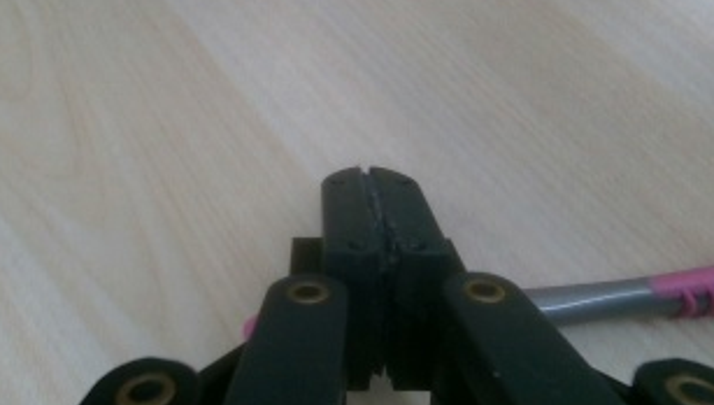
<question>Tell me if the pink-and-grey toothbrush at pixel <694, 287> is beyond 0.3 m from the camera. Return a boolean.</question>
<answer>False</answer>
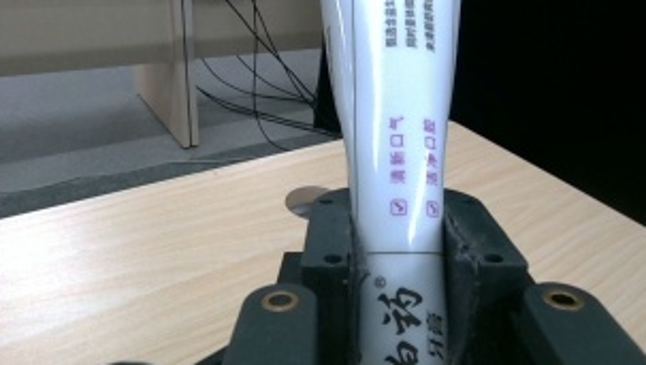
<question>Tell me if the tube at pixel <395, 118> is beyond 0.06 m from the camera. Return a boolean.</question>
<answer>True</answer>
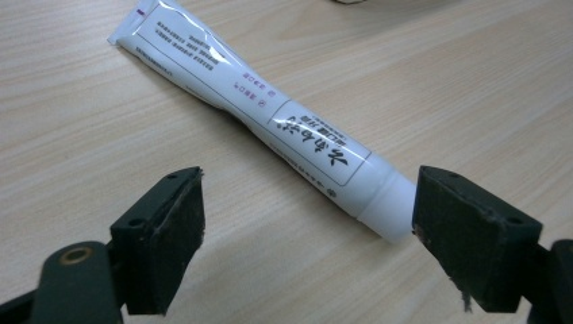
<question>Tell me if the spot at <54, 69> is beyond 0.3 m from the camera. Return a boolean.</question>
<answer>False</answer>
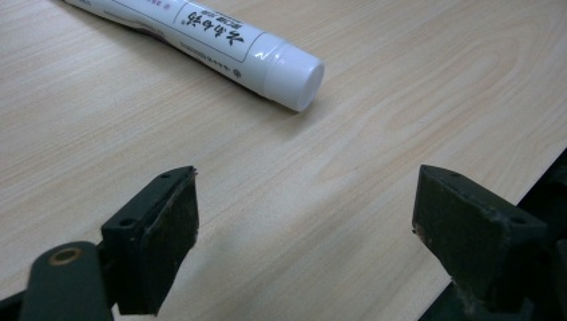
<question>Tell me if the tube at pixel <294, 75> is beyond 0.2 m from the camera. Return a boolean.</question>
<answer>False</answer>
